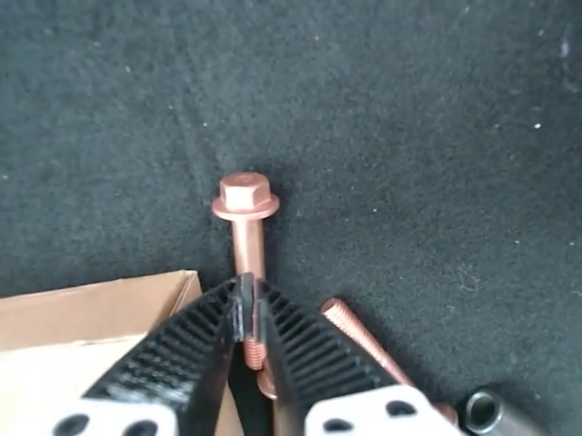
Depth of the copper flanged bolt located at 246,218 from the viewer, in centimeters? Roughly 13.4 cm.
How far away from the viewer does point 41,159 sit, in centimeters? Roughly 14.4 cm.
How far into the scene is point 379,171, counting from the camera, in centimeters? Roughly 14.1 cm.
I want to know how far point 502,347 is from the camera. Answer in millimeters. Roughly 168 mm.
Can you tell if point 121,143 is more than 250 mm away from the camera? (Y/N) N.
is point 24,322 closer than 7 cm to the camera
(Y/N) N.
